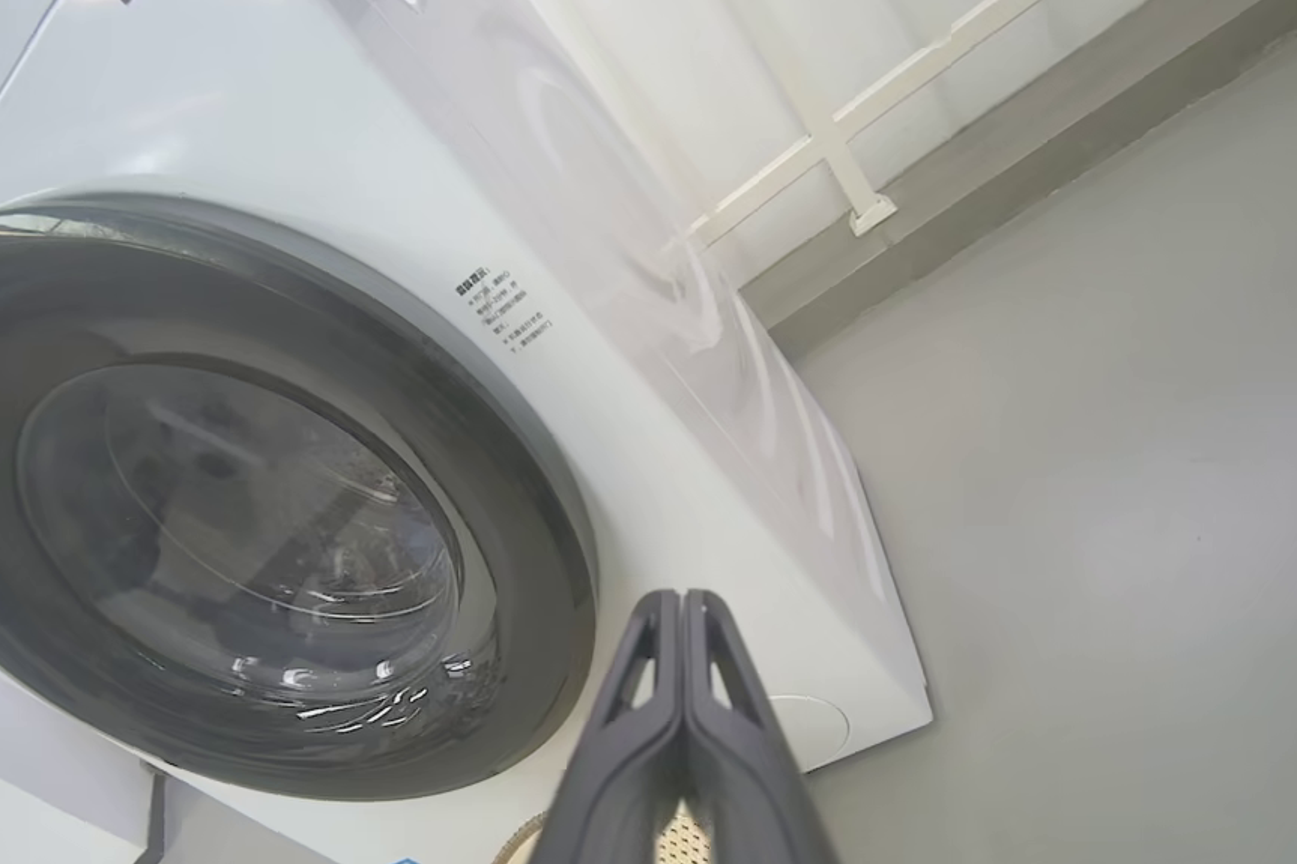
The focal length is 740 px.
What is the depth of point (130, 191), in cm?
35.2
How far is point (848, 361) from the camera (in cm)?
102.9
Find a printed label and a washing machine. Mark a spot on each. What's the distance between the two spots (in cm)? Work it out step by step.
Printed label: pixel (492, 292), depth ≈ 37.3 cm
Washing machine: pixel (259, 385), depth ≈ 39.4 cm
Difference across the image ≈ 13.7 cm
Depth difference = 39.4 − 37.3 = 2.1 cm
Straight-line distance = √(difference across the image² + depth difference²) = √(13.7² + 2.1²) = 13.9 cm
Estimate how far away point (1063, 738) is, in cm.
49.8
